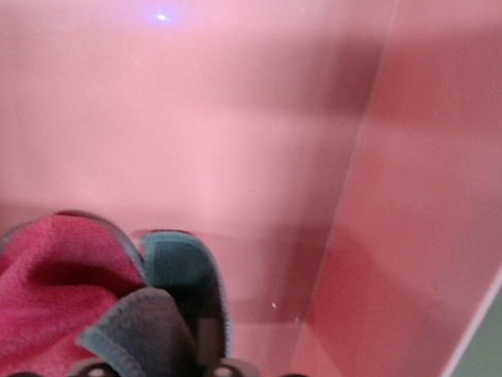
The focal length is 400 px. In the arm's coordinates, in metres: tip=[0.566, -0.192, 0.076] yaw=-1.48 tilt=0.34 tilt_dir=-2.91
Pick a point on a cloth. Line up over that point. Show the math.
Cloth: pixel (41, 306)
Where the gripper would land: (172, 268)
Gap right in the picture ~ -0.062 m
Gap up in the picture ~ -0.001 m
Picture right, in the arm's axes = (cos(yaw), sin(yaw)) = (cos(-1.48), sin(-1.48)) = (0.091, -0.996)
Picture up, in the arm's axes = (-sin(yaw), cos(yaw)) = (0.996, 0.091)
Move = gap right * picture right + gap up * picture up = -0.062 * (0.091, -0.996) + (-0.001) * (0.996, 0.091) = (-0.007, 0.062) m
Target = tip + move = (0.566, -0.192) + (-0.007, 0.062) = (0.559, -0.130) m
Length of the move = sqrt((-0.007)**2 + 0.062**2) = 0.062 m
Lined up before moving (within 0.02 m)? 0.062 >= 0.02, so no
